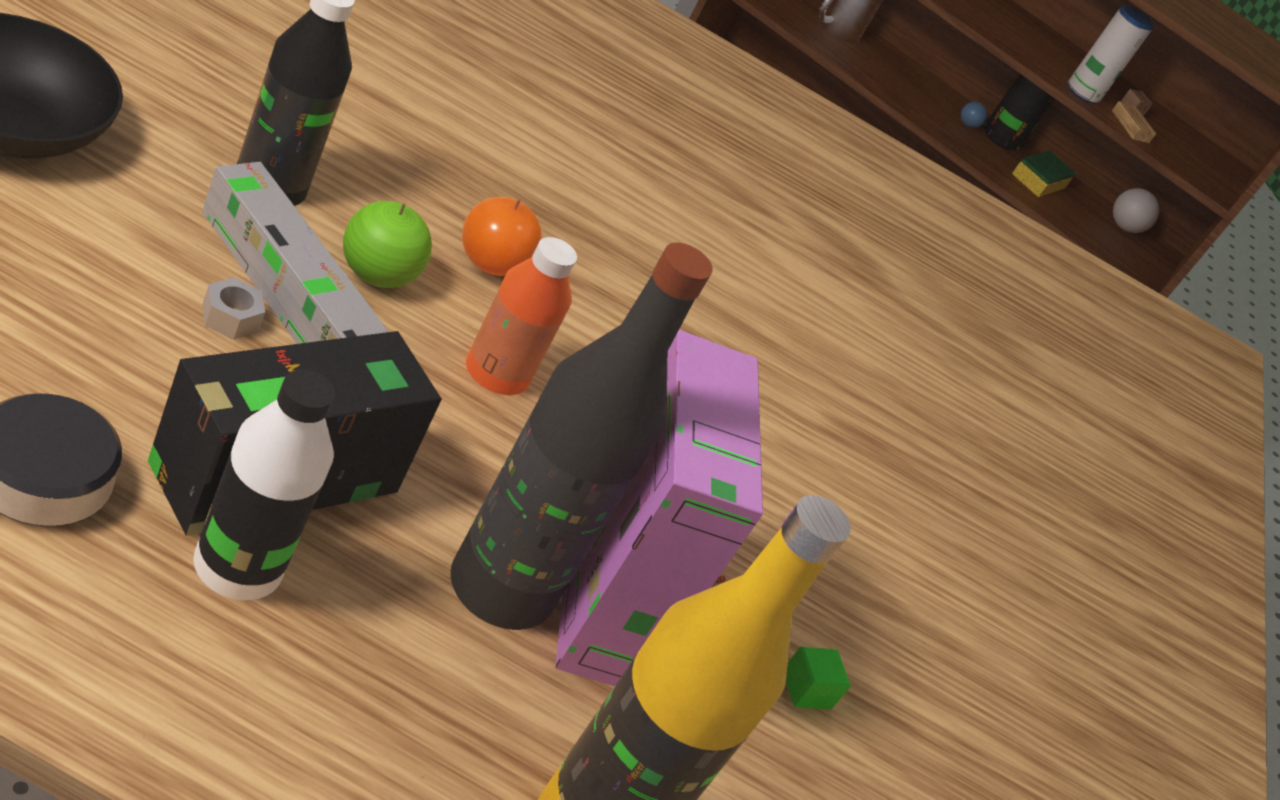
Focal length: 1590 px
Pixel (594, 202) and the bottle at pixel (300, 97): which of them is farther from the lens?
Pixel (594, 202).
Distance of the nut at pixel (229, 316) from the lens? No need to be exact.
~113cm.
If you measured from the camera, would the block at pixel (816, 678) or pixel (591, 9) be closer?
The block at pixel (816, 678).
